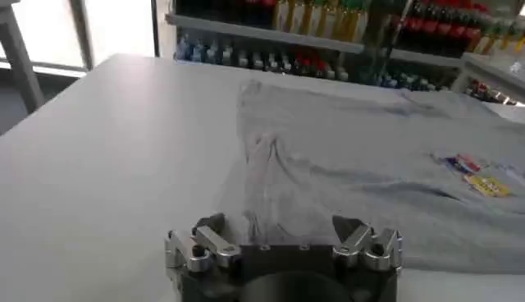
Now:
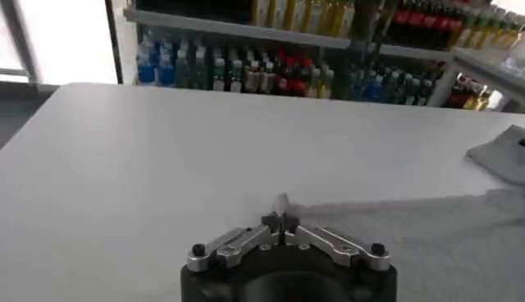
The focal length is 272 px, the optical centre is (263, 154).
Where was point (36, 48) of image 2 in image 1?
[96, 49]
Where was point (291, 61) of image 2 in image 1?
[308, 63]
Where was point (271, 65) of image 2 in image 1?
[288, 66]
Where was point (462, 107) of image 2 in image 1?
hidden
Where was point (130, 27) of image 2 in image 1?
[170, 29]
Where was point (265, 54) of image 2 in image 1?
[285, 57]
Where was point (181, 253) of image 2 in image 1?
[171, 138]
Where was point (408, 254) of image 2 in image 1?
[321, 159]
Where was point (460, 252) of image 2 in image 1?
[363, 165]
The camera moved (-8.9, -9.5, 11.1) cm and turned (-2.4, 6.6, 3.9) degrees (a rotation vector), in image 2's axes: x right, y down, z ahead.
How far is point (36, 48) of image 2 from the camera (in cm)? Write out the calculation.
In image 1: (96, 49)
Lens distortion: small
Corrected for the turn = (96, 49) rotated by (2.4, -6.6, -3.9) degrees = (38, 40)
Parallax in y = 40 − 48 = -8 px, too small to triangulate
Depth ≈ 149.9 cm
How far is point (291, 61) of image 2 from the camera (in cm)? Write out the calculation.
In image 1: (308, 63)
Lens distortion: small
Corrected for the turn = (308, 63) rotated by (2.4, -6.6, -3.9) degrees = (270, 49)
Parallax in x = 270 − 291 = -21 px
Pixels from centre = 270 − 263 = 7 px
Depth = (focal length × move right − pixels from centre × move ahead) / parallax = (272 × (-8.9) − 7 × 11.1) / (-21) = (-2420.8 − 77.7) / (-21) = -2498.5 / (-21) = 119.0 cm
